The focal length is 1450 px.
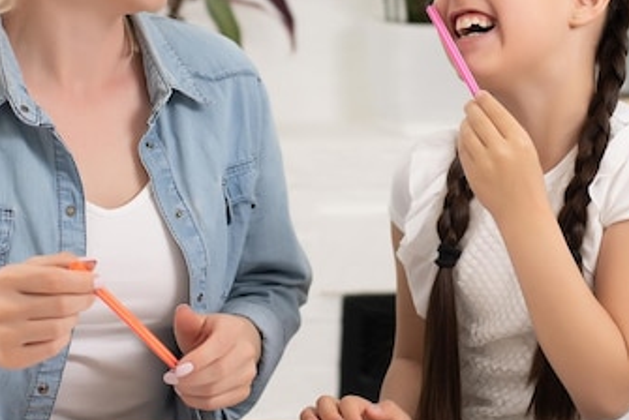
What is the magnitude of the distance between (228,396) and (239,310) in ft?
0.62

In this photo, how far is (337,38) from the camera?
2.80m

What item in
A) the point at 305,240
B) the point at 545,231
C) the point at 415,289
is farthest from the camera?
the point at 305,240

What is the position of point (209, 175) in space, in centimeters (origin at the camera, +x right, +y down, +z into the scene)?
(-11, -4, 158)

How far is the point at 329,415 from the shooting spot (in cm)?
138

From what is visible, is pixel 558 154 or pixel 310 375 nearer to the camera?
pixel 558 154

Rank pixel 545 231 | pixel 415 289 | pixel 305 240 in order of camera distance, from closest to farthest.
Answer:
pixel 545 231
pixel 415 289
pixel 305 240

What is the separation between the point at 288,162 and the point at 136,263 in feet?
3.47

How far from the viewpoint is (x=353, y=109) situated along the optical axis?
2.83 m

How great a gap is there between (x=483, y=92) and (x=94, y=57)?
42 centimetres

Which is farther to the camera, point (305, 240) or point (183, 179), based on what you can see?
point (305, 240)

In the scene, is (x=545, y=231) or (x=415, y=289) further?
(x=415, y=289)

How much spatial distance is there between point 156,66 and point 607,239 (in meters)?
0.53

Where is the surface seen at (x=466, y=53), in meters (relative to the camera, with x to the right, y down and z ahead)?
(0.17, -0.18, 1.64)

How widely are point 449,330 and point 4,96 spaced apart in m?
0.57

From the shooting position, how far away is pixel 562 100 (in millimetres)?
1678

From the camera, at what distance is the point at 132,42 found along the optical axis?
5.33 ft

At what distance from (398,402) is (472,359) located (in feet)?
0.35

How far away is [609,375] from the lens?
149 cm

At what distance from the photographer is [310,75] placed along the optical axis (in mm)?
2796

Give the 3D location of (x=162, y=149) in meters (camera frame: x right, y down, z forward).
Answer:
(-0.16, -0.07, 1.55)

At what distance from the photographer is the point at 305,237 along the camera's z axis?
2580 millimetres

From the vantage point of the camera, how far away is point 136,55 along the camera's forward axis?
162 cm
